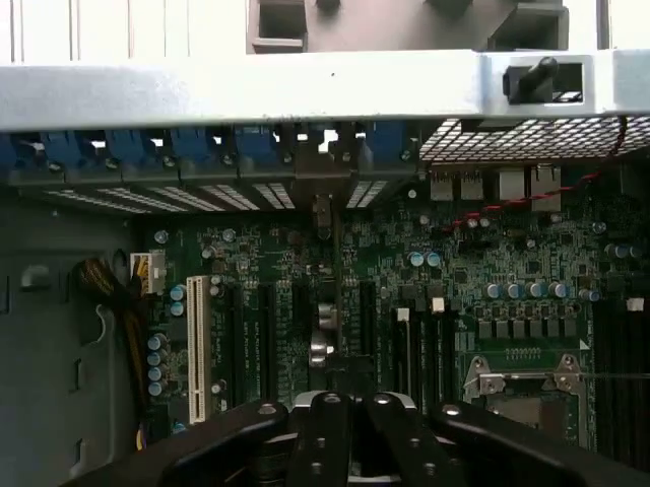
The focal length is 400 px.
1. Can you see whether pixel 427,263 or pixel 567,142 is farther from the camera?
Pixel 427,263.
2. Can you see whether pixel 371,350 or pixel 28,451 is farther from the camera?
Pixel 371,350.
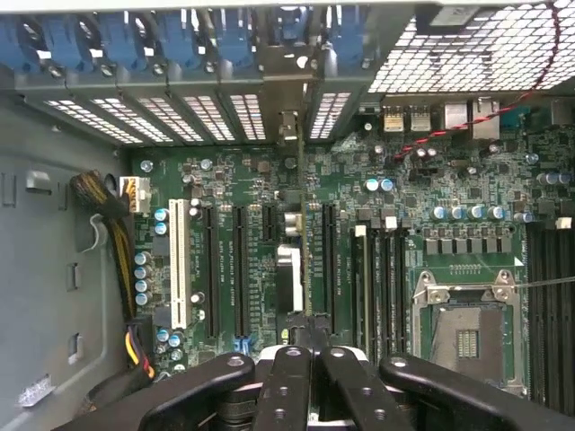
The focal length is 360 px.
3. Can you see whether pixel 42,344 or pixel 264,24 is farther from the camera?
Pixel 42,344.
